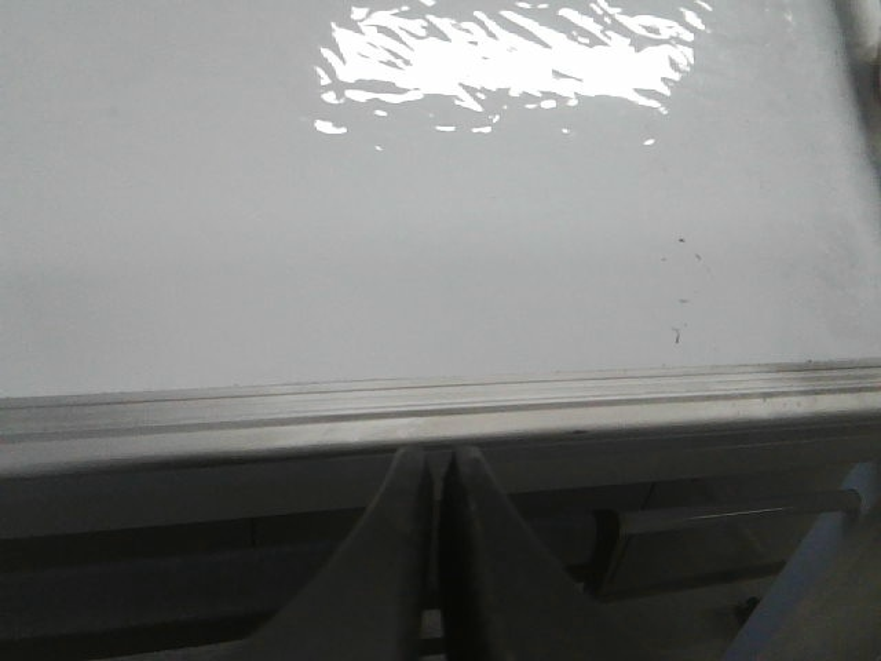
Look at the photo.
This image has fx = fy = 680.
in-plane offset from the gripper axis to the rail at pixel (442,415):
Right: 2 millimeters / down: 28 millimeters.
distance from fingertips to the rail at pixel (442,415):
82 millimeters.
